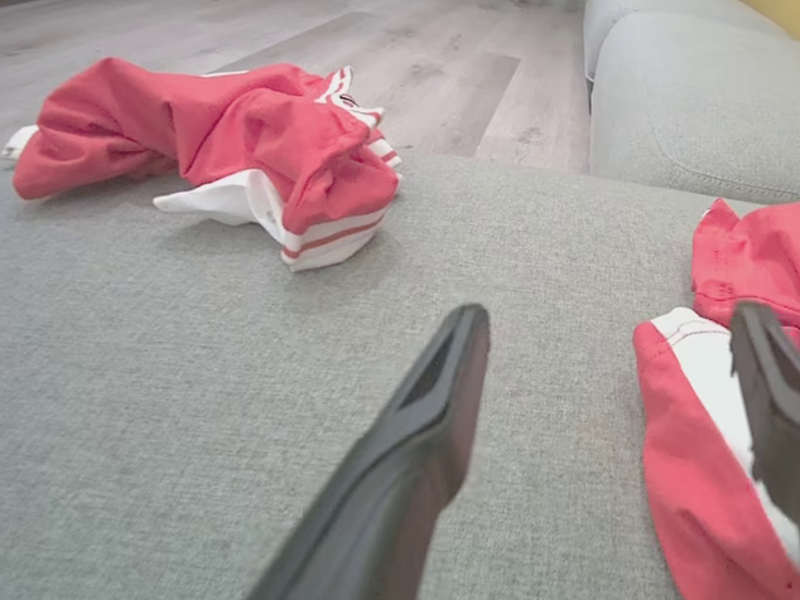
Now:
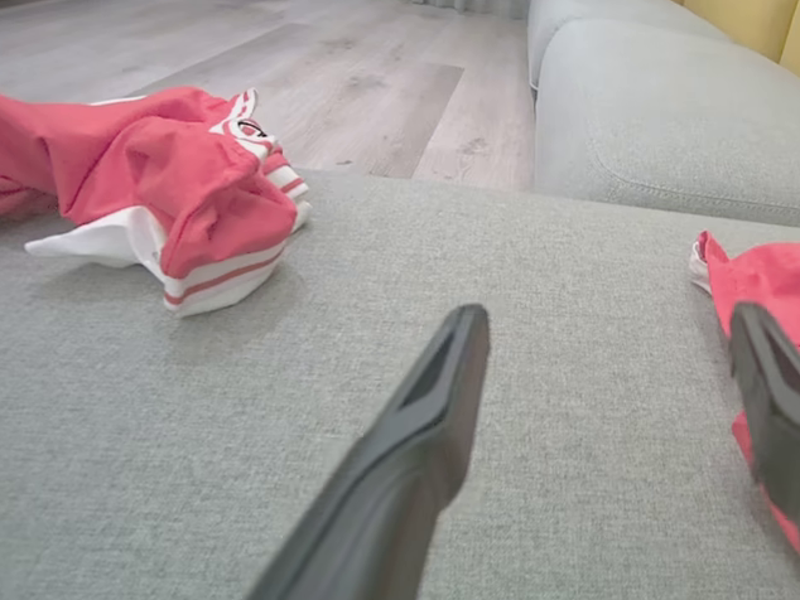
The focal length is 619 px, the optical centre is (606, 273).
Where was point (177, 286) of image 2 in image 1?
[295, 241]
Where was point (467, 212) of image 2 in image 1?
[543, 190]
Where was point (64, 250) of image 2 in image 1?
[190, 205]
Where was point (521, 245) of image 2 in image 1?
[597, 222]
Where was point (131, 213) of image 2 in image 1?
[249, 175]
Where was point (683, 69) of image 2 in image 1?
[744, 63]
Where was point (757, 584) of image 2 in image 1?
out of view
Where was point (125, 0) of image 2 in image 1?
out of view
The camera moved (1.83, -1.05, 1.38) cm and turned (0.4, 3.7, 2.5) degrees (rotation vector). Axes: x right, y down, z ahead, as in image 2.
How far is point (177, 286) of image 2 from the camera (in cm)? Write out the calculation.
Match in image 1: (295, 241)
Lens distortion: too large to triangulate
Depth by eye ~ 23.7 cm
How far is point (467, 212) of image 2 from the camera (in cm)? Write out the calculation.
Match in image 1: (543, 190)
Lens distortion: small
With the camera's turn undone = (543, 190) rotated by (-0.4, -3.7, -2.5) degrees = (499, 197)
Shift in x = 499 - 467 = 32 px
Pixels from centre = 499 - 606 = -107 px
Depth = (focal length * move right - pixels from centre * move ahead) / shift = (619 * 1.83 - (-107) * 1.38) / 32 = (1132.77 - (-147.66)) / 32 = 1280.43 / 32 = 40.0 cm
